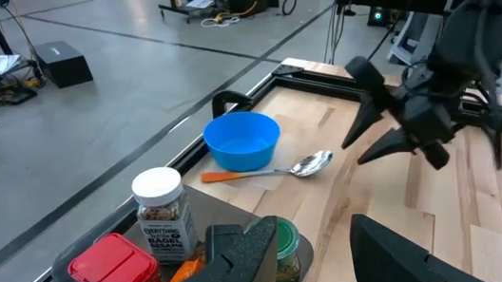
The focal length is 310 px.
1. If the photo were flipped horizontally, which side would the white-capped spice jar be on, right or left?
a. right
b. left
a
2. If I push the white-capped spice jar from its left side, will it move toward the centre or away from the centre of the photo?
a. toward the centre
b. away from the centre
a
